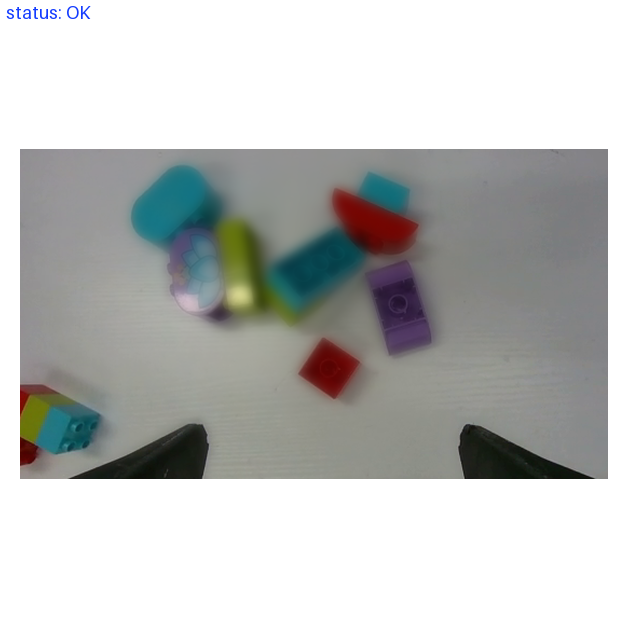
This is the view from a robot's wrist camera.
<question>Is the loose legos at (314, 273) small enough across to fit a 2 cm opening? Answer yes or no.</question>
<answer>no</answer>
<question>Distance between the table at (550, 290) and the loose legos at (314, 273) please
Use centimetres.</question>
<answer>16.7 cm</answer>
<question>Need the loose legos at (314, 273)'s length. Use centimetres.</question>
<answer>7.2 cm</answer>
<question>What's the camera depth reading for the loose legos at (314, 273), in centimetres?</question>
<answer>28.6 cm</answer>
